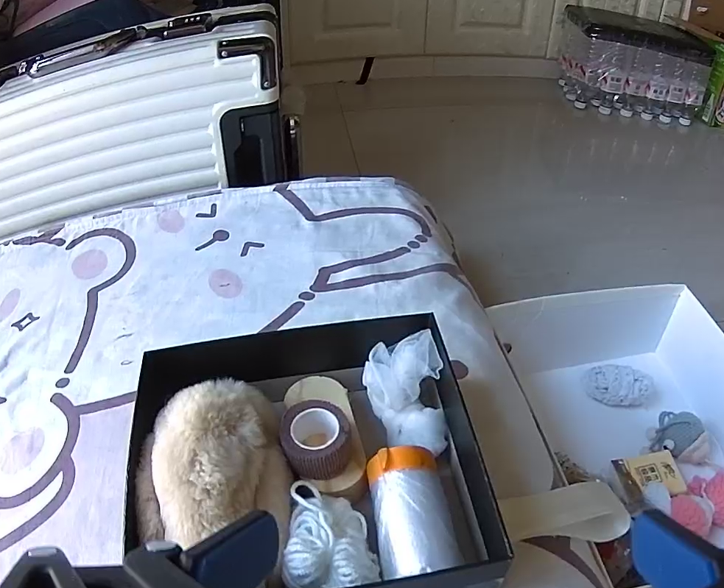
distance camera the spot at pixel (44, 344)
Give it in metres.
About 0.47 metres.
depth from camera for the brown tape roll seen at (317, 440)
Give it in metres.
About 0.33 metres.
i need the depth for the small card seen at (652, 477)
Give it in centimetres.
About 48 centimetres.
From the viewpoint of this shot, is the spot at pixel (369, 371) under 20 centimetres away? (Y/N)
N.
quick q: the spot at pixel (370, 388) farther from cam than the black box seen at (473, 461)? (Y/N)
Y.
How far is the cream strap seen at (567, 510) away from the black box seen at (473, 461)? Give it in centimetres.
About 9 centimetres.
